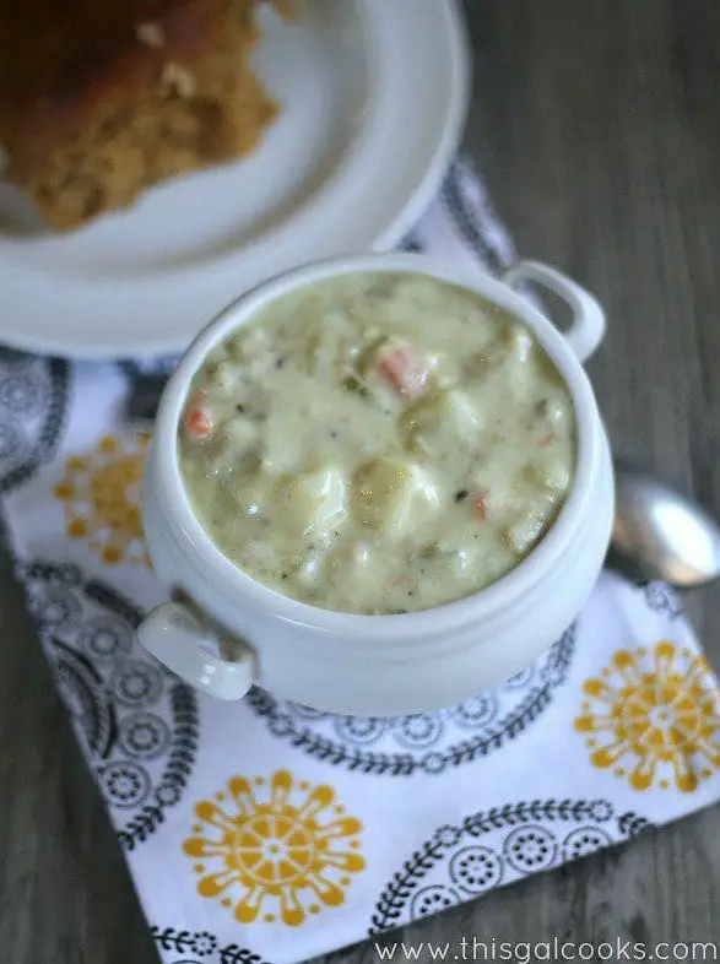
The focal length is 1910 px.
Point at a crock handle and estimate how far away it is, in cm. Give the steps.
Pixel: (195, 653)
Endpoints: (145, 617), (249, 688)
Span in the image = √((249 - 145)² + (688 - 617)²) = 126 px
Real span ≈ 3.1 cm
Depth = focal length · real span / span in the image = 1910 · 3.1 / 126 = 47.0 cm
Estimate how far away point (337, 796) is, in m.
0.516
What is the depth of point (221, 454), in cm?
47.8
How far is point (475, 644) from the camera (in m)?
0.466
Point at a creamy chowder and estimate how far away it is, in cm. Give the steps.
Pixel: (378, 443)
Endpoints: (179, 454), (573, 432)
Span in the image = √((573 - 179)² + (454 - 432)²) = 395 px
Real span ≈ 9.9 cm
Depth = focal length · real span / span in the image = 1910 · 9.9 / 395 = 47.9 cm
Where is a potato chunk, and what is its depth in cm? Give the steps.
Pixel: (394, 494)
Endpoints: (353, 494), (438, 494)
Span in the image = 438 - 353 = 85 px
Real span ≈ 2.1 cm
Depth = focal length · real span / span in the image = 1910 · 2.1 / 85 = 47.2 cm
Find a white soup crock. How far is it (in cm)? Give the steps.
Pixel: (374, 648)
Endpoints: (168, 666), (599, 423)
Span in the image = √((599 - 168)² + (666 - 423)²) = 495 px
Real span ≈ 12.3 cm
Depth = focal length · real span / span in the image = 1910 · 12.3 / 495 = 47.5 cm
